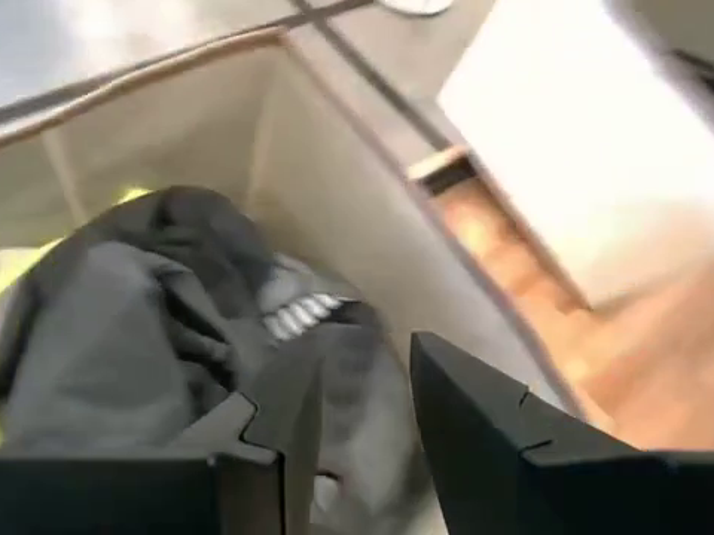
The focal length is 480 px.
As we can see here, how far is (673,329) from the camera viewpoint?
0.508 m

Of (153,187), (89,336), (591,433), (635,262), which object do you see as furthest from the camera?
(635,262)

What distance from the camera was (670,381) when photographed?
1.565ft

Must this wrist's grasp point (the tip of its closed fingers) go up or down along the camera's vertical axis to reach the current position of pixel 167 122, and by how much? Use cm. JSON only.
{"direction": "up", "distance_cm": 10.4}

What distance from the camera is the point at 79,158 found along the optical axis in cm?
25.3

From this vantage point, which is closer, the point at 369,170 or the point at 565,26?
the point at 369,170

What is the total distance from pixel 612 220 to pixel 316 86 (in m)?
0.306

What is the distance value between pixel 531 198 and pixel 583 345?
0.153 m

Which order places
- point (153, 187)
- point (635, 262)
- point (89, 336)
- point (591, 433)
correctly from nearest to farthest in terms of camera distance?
1. point (591, 433)
2. point (89, 336)
3. point (153, 187)
4. point (635, 262)

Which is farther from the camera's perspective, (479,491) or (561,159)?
(561,159)

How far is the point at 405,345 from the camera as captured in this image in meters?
0.299

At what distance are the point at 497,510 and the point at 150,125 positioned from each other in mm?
267

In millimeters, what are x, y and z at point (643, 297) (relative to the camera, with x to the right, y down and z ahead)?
(300, 32, 520)

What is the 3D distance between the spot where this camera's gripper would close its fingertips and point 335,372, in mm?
151

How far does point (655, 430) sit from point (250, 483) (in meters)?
0.510

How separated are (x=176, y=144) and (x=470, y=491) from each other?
0.894 feet

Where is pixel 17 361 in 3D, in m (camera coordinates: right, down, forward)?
(-0.162, 0.045, 0.218)

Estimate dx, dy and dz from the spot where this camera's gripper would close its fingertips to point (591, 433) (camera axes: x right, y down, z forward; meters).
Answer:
(0.027, 0.002, -0.046)

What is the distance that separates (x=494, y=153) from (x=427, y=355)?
46.2 centimetres

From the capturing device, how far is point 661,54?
13.77 inches

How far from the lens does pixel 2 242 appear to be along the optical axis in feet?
0.867

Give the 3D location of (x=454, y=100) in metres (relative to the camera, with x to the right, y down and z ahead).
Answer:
(0.104, -0.180, 0.527)

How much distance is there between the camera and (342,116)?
26.2 centimetres

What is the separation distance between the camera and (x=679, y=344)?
50.0 centimetres

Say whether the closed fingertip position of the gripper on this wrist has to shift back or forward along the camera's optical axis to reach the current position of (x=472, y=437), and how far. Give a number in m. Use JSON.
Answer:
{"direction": "back", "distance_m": 0.035}

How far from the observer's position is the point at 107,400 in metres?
0.204

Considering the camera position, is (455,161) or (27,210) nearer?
(27,210)
